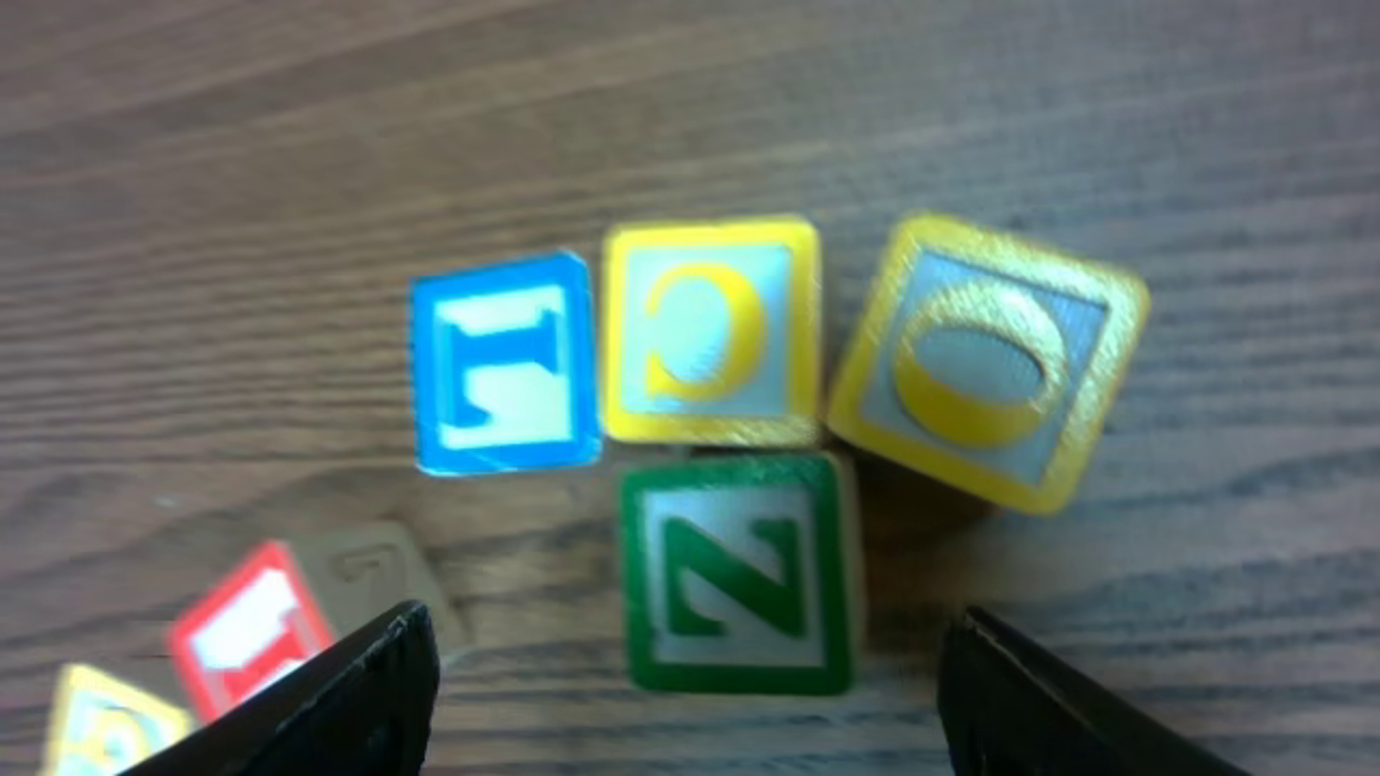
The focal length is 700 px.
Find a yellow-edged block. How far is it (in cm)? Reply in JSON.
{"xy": [113, 725], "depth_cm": 12.1}
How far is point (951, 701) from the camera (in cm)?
9.1
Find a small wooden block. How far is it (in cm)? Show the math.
Pixel: (999, 326)
Endpoints: (868, 309), (1108, 406)
Size in pixels = √((1108 - 868)² + (406 - 309)²) = 259 px
Real size ≈ 2.9 cm
Depth = focal length × real size / size in pixels = 700 × 2.9 / 259 = 7.8 cm
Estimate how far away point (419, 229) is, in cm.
14.6
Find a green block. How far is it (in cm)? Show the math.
Pixel: (740, 529)
Endpoints: (741, 458), (741, 693)
Size in pixels = 693 - 458 = 235 px
Real size ≈ 3.0 cm
Depth = focal length × real size / size in pixels = 700 × 3.0 / 235 = 8.9 cm
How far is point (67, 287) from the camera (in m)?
0.176
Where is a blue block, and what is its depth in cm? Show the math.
Pixel: (505, 397)
Endpoints: (497, 266), (511, 470)
Size in pixels = √((511 - 497)² + (470 - 266)²) = 204 px
Real size ≈ 3.0 cm
Depth = focal length × real size / size in pixels = 700 × 3.0 / 204 = 10.3 cm
